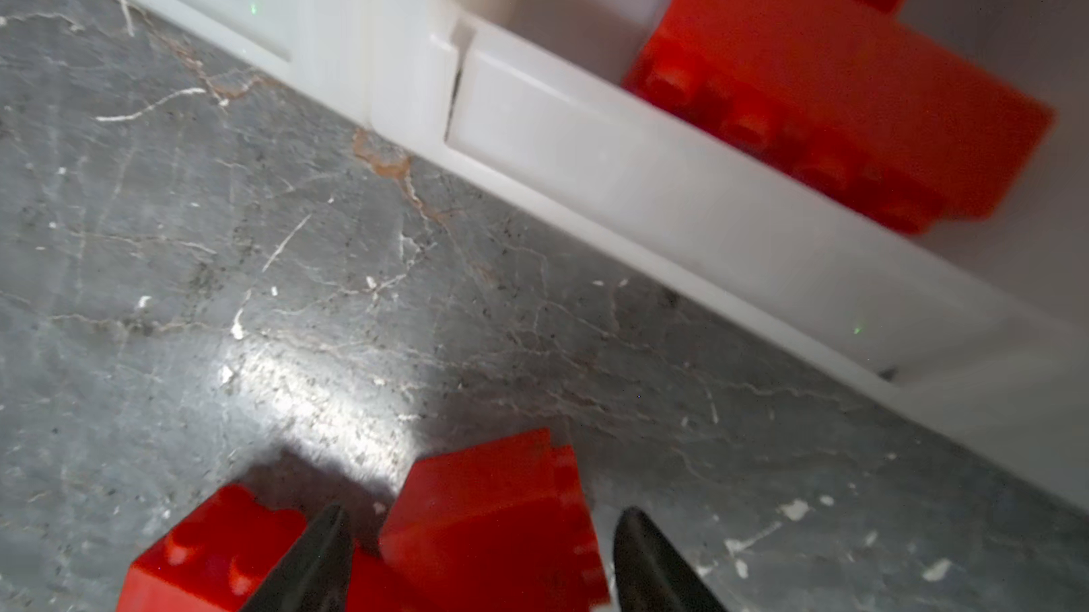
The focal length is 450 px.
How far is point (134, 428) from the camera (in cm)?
12.8
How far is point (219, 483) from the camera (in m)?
0.127
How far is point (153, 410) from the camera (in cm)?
12.7
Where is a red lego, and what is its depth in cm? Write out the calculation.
Location: (487, 539)
Endpoints: (401, 580), (593, 530)
Size in pixels = √((593 − 401)² + (580 − 530)²) = 198 px
True size ≈ 4.1 cm
Distance from the camera = focal length × true size ÷ size in pixels = 450 × 4.1 ÷ 198 = 9.3 cm
